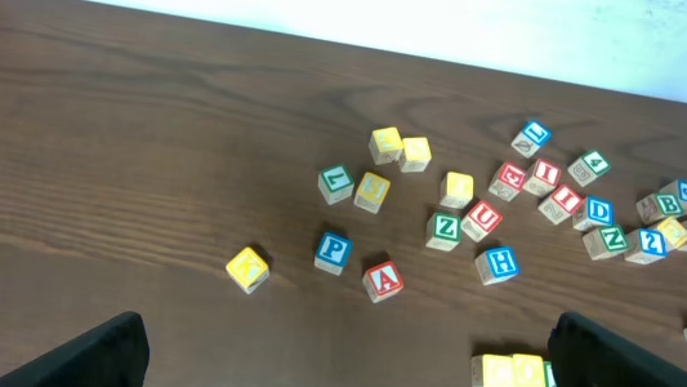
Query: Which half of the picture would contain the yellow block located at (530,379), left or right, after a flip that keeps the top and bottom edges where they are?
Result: Left
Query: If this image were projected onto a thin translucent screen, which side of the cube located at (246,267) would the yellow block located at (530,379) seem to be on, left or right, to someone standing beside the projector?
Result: Right
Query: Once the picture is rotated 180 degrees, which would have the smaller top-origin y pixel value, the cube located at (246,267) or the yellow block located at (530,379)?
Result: The yellow block
